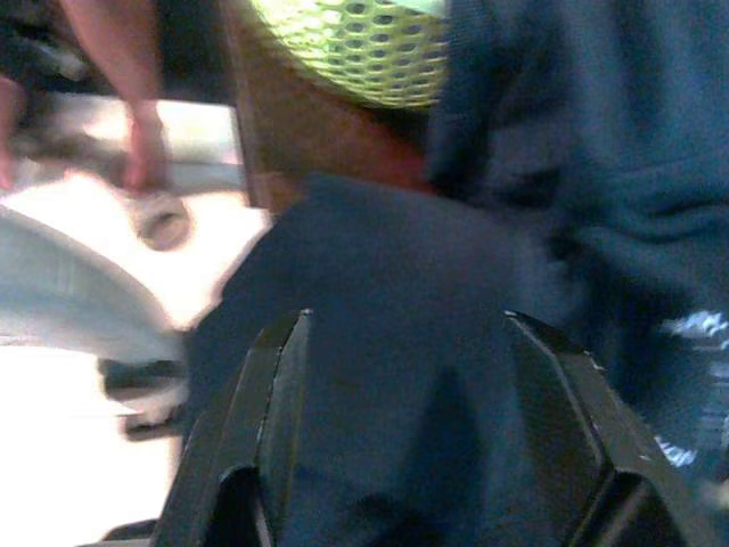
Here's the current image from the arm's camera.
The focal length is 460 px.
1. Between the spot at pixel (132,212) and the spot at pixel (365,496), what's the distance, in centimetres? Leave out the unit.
84.7
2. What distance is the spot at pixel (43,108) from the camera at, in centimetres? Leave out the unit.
92.0
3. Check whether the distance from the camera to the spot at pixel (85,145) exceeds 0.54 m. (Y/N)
Y
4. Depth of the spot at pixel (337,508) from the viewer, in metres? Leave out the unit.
0.121
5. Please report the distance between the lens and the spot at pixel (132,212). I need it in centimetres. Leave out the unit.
83.7
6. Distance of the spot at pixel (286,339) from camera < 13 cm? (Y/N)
Y
